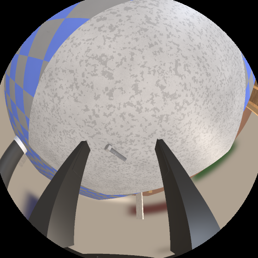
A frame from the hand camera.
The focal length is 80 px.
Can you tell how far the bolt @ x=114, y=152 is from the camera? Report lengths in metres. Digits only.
0.102
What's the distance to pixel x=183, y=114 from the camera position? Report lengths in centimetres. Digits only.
7.8
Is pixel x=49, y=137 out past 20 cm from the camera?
no
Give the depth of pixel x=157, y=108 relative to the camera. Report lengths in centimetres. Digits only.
7.6
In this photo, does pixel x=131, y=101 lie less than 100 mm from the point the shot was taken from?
yes
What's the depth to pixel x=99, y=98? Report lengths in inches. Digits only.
2.8
